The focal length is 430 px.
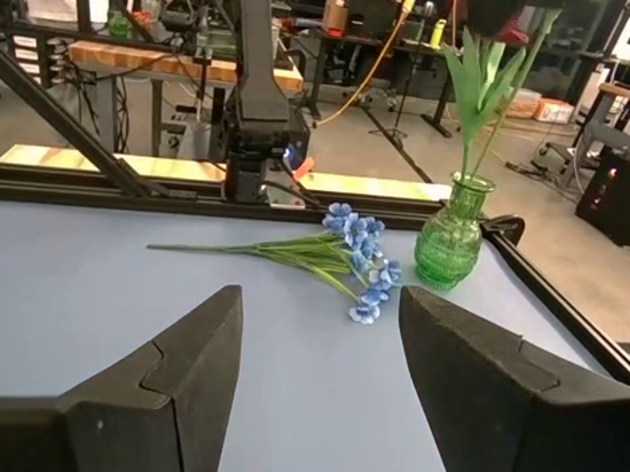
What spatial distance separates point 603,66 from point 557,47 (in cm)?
147.0

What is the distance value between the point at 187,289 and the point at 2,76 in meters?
0.314

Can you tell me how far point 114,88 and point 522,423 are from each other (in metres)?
1.640

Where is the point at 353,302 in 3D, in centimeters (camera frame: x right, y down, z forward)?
(4.1, 7.3, 47.8)

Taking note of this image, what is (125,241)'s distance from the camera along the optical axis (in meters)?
0.493

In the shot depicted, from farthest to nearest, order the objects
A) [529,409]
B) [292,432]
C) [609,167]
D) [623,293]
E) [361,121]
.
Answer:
[361,121], [609,167], [623,293], [292,432], [529,409]

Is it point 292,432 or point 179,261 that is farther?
point 179,261

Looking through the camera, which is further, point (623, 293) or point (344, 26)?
point (344, 26)

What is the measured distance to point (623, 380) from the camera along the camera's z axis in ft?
1.470

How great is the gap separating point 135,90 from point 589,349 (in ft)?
8.432

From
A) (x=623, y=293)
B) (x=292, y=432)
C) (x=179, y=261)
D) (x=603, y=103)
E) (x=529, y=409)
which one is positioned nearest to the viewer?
(x=529, y=409)

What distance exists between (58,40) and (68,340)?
1.457m

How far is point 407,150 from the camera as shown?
3728 mm

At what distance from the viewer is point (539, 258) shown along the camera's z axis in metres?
2.504

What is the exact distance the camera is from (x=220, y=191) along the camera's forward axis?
614mm

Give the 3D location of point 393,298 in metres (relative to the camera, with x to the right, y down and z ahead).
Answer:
(0.088, 0.071, 0.499)

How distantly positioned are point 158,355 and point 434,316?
0.053 meters

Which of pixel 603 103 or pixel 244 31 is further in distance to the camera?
pixel 603 103

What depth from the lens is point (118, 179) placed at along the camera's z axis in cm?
53.5

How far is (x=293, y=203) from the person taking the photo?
61.3 cm

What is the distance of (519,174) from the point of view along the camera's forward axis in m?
3.747

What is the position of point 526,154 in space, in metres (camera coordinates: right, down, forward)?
(1.979, -0.769, 4.191)

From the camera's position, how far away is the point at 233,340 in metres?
0.090
